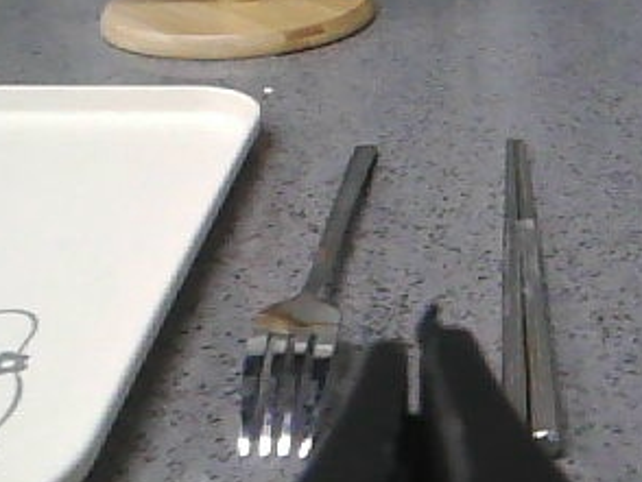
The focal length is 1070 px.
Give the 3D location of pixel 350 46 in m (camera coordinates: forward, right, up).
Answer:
(0.542, 0.015, 0.099)

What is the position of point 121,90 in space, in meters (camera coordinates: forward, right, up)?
(0.466, -0.086, 0.065)

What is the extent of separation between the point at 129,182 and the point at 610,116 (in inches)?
7.78

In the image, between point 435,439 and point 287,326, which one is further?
point 287,326

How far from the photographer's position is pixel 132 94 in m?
0.46

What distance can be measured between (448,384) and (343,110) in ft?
1.22

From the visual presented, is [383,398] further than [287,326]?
No

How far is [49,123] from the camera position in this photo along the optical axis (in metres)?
0.47

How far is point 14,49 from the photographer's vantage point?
564mm

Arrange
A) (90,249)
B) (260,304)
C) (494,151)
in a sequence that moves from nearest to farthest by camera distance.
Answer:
(260,304) < (90,249) < (494,151)

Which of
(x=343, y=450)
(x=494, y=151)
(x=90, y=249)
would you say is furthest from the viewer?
(x=494, y=151)

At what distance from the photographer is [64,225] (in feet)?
1.25

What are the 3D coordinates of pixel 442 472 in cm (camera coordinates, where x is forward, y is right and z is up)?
(8.9, 1.0, -1.9)

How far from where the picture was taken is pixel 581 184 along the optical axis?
0.39 m

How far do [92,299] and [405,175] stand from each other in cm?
12.8

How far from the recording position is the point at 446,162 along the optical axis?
1.353ft

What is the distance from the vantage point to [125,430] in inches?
11.14

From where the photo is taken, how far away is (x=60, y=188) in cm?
40.8

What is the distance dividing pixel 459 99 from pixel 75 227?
0.590 ft

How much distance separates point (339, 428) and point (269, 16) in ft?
1.59

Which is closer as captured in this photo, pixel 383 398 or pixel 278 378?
pixel 383 398

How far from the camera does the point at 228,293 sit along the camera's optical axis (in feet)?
1.11

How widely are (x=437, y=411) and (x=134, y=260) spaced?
27.1 centimetres
